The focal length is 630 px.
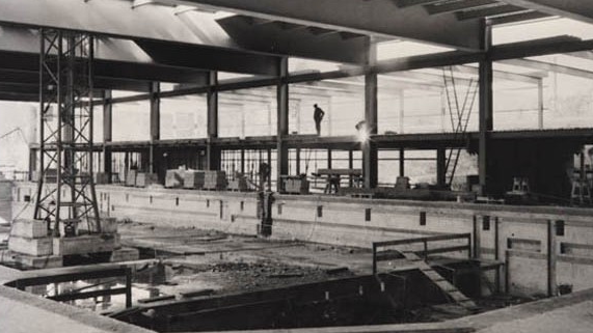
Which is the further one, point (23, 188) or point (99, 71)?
point (23, 188)

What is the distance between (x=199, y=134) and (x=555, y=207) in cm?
2885

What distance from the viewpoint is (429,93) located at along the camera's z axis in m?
30.8

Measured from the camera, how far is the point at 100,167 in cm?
3749

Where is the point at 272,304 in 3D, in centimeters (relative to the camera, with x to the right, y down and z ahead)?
(-54, 287, 1344)

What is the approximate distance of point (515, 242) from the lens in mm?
18001

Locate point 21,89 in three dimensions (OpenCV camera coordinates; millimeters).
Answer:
(-14440, -3993, 31184)

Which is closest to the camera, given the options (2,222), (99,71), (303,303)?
(303,303)

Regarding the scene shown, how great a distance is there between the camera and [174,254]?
1882 cm

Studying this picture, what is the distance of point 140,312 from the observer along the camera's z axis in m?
11.5

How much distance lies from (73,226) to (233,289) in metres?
7.00

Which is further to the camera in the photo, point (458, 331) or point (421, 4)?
point (421, 4)

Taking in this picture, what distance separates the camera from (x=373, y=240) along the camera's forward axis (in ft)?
68.1

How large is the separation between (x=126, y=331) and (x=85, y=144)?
1556cm

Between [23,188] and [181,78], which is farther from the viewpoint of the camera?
[23,188]

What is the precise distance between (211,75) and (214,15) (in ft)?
33.8

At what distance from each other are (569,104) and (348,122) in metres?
12.8

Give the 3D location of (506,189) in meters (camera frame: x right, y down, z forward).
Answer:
(7.20, 0.74, 23.16)

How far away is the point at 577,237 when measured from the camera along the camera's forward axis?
668 inches

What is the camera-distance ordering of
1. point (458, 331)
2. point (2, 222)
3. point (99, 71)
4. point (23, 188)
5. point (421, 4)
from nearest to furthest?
1. point (458, 331)
2. point (421, 4)
3. point (99, 71)
4. point (2, 222)
5. point (23, 188)

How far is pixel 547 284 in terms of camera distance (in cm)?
1740

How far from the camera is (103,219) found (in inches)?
746

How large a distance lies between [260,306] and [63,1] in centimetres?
849
